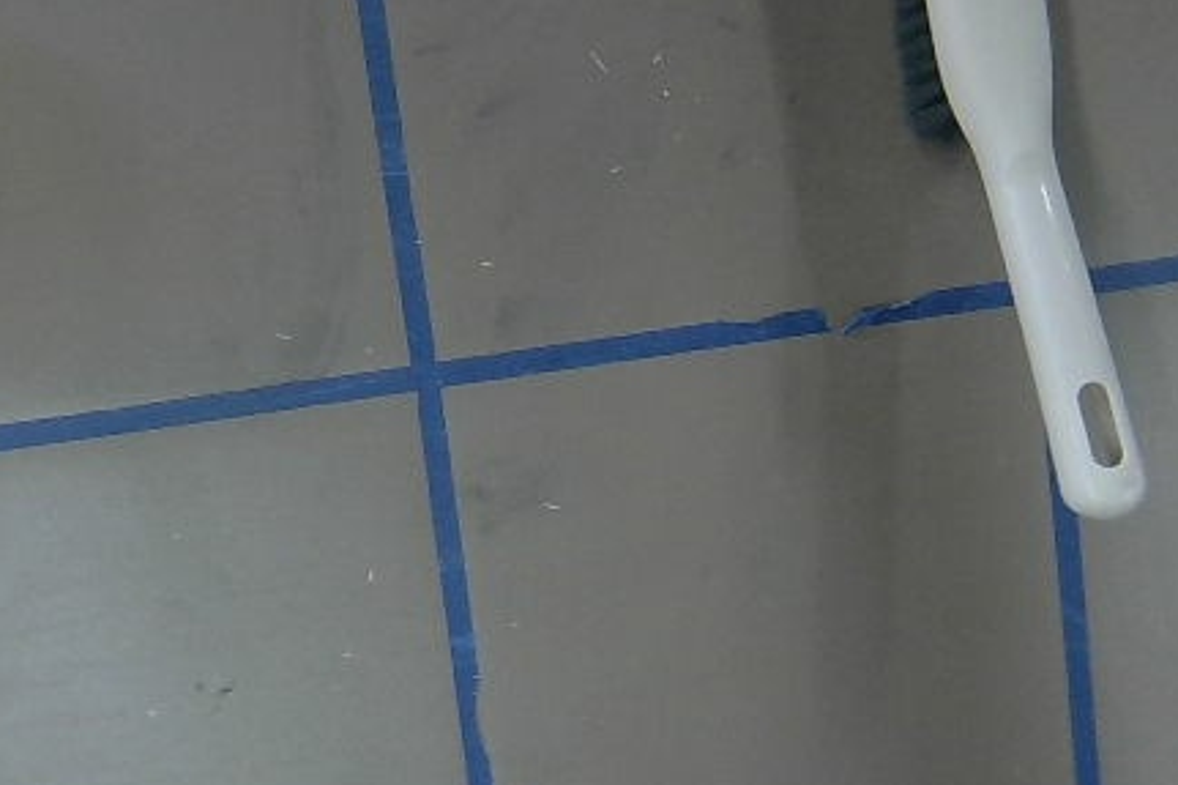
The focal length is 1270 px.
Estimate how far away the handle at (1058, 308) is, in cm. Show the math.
Actual size ≈ 12.1 cm
Edge pixels: (1021, 158), (1111, 516)
Apparent size = √((1111 − 1021)² + (516 − 158)²) = 369 px
Distance = focal length × actual size / apparent size = 1270 × 12.1 / 369 = 41.6 cm
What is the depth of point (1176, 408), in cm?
48.7
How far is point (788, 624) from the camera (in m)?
0.491
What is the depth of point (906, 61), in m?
0.470
